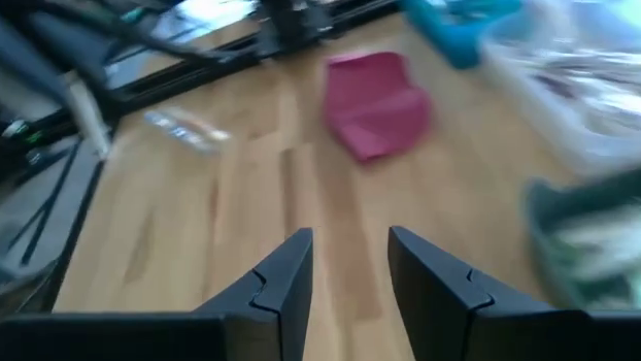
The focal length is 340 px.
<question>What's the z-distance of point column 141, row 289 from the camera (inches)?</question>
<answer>15.2 in.</answer>
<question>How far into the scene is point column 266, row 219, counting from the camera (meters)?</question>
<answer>0.387 m.</answer>
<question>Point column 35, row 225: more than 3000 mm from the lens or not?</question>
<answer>No.</answer>
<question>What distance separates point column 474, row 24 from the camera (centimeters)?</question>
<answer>36.3 cm.</answer>
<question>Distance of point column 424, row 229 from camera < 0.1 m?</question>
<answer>No.</answer>
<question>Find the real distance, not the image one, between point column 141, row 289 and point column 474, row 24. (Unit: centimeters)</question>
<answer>48.0 cm.</answer>
